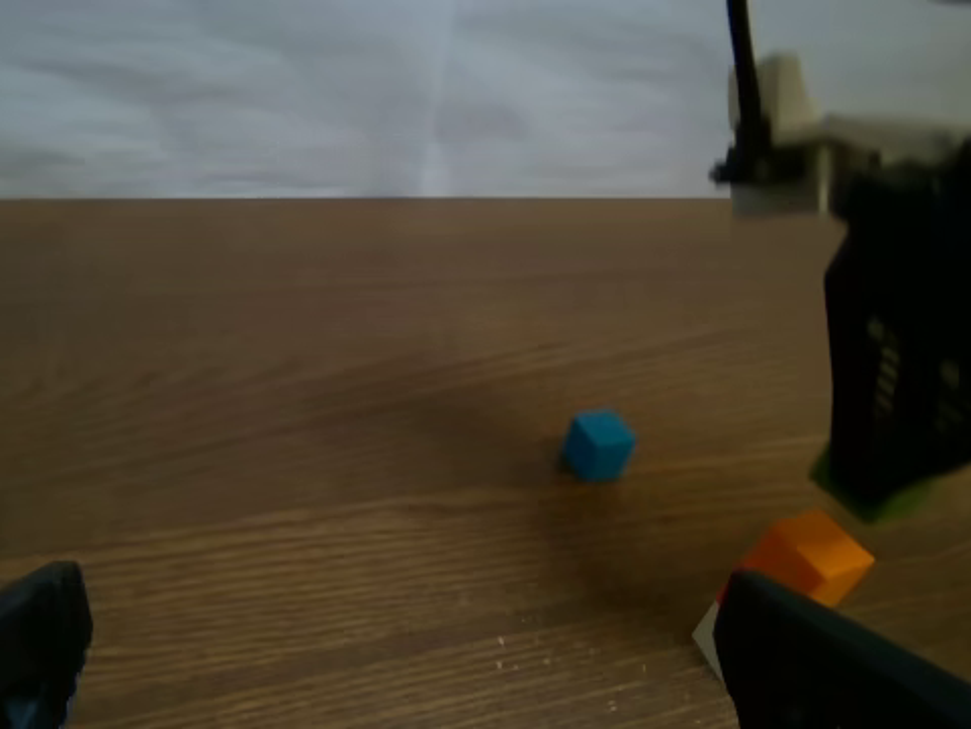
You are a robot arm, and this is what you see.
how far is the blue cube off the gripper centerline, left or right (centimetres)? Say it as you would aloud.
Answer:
nine centimetres to the right
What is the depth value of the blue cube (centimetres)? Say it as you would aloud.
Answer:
thirty-five centimetres
